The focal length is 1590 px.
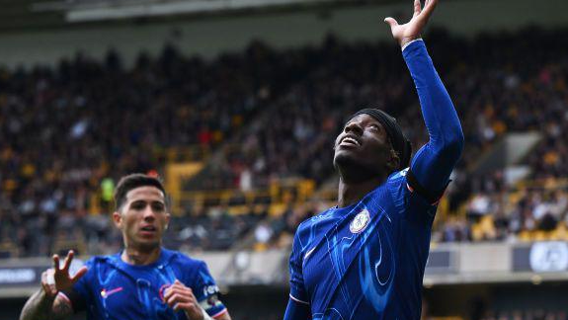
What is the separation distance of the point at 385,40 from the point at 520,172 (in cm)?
1033

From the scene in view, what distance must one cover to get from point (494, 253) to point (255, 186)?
9591 millimetres

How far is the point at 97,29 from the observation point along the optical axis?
53997 mm

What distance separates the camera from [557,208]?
35.2 metres

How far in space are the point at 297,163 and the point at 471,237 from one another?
8.21 m

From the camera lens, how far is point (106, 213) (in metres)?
43.0

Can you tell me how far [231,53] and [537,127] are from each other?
13.2 m

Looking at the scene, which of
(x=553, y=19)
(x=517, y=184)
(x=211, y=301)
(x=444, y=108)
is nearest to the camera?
(x=444, y=108)

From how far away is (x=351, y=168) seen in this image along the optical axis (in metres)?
6.22

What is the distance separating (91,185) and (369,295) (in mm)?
39646

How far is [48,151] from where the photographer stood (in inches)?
1920

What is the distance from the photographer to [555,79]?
42132 millimetres

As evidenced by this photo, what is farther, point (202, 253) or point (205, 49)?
point (205, 49)

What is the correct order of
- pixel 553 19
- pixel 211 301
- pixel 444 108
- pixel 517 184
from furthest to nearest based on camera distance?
pixel 553 19, pixel 517 184, pixel 211 301, pixel 444 108

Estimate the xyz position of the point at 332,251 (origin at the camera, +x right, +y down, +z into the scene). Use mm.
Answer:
(190, 359, 6250)

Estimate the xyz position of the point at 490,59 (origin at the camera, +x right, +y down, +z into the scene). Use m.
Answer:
(5.85, -2.84, 44.82)

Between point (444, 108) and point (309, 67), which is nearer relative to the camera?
point (444, 108)

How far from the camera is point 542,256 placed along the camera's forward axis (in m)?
33.6

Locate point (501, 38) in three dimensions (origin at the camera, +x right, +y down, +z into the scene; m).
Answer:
(6.28, -3.53, 45.66)

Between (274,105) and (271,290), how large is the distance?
31.0ft

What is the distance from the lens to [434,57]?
4541cm

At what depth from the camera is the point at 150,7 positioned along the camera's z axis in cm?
4205

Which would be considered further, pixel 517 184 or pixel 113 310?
pixel 517 184
